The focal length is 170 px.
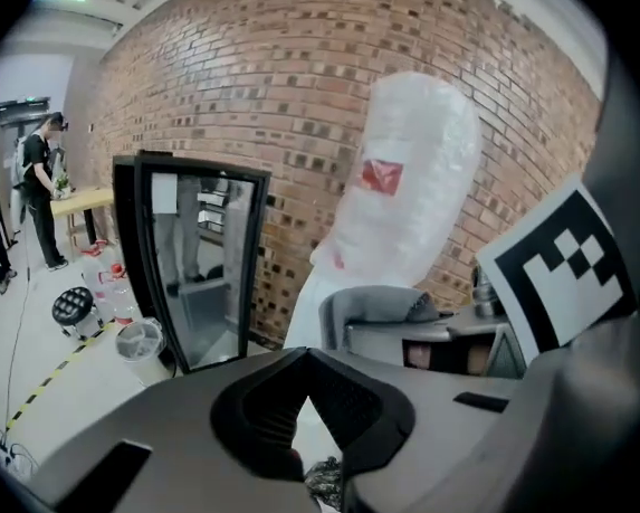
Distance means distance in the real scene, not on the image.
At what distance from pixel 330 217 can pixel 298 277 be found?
27.6 cm

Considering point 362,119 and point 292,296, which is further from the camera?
point 292,296

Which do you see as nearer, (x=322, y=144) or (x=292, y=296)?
(x=322, y=144)

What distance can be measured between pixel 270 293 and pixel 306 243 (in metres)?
0.31

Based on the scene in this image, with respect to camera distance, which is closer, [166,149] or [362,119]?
[362,119]

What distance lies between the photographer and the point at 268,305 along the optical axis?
0.78 m

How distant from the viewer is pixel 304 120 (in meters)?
0.49

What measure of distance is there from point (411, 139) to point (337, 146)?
307mm

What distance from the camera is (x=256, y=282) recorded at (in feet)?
2.45

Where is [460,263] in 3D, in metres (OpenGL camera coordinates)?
(0.543, -0.024, -0.551)

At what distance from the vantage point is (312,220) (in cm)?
59.4

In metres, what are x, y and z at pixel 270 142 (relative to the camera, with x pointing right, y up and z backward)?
(-0.177, 0.425, -0.542)

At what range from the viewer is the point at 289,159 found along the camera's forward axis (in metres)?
0.55

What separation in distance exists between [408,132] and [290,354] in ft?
1.24

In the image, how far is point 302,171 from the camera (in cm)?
55.4

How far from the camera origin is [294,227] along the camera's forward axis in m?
0.62

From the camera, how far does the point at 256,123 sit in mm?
527

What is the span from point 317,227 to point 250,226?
0.23 metres

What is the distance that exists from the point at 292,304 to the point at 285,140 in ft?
2.21

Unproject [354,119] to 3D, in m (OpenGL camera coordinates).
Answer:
(0.119, 0.449, -0.461)

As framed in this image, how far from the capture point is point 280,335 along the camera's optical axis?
0.84m
